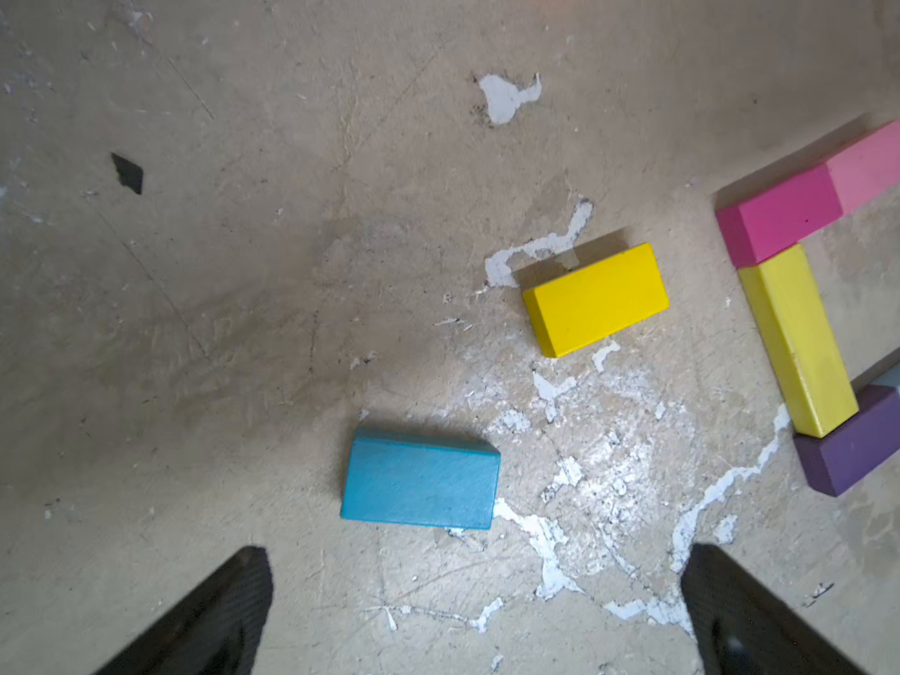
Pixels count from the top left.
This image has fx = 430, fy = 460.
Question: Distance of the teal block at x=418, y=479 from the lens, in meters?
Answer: About 0.168 m from the camera.

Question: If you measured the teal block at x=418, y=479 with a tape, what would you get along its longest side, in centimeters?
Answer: About 5.9 cm.

